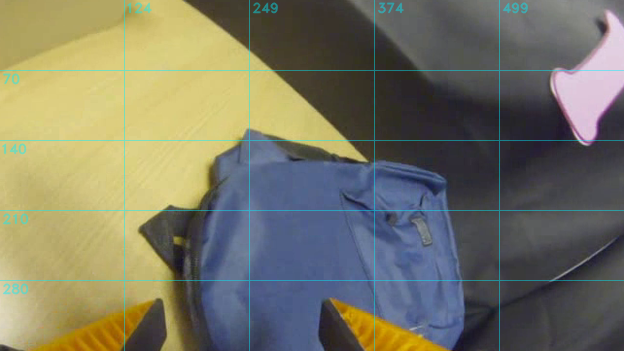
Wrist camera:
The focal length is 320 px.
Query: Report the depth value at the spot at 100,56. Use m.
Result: Measured from the camera, the spot at 100,56 is 0.267 meters away.
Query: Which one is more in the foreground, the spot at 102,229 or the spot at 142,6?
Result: Of the spot at 102,229 and the spot at 142,6, the camera is closer to the spot at 102,229.
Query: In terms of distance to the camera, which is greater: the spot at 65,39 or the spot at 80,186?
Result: Of the spot at 65,39 and the spot at 80,186, the one farther from the camera is the spot at 65,39.
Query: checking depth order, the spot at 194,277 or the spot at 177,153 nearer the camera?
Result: Checking the spot at 194,277 against the spot at 177,153, the one with less depth is the spot at 194,277.
